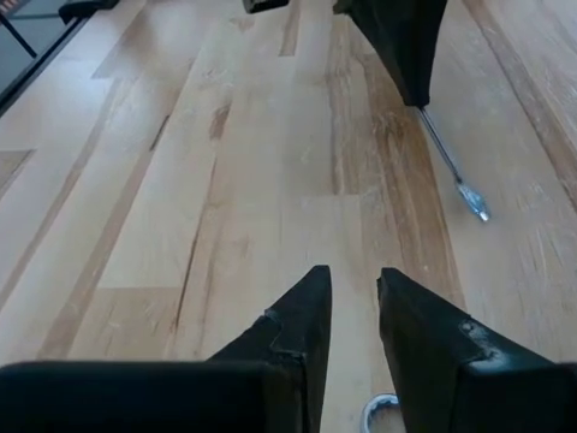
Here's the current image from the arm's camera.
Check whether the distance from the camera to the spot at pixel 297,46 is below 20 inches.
yes
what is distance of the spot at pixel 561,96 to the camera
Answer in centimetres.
25.1 centimetres
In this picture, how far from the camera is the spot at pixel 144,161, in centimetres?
26.0 centimetres
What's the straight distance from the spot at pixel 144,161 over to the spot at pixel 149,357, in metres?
0.134 metres
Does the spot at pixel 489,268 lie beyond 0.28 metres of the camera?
no
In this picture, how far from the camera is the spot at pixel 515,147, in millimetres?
226 millimetres
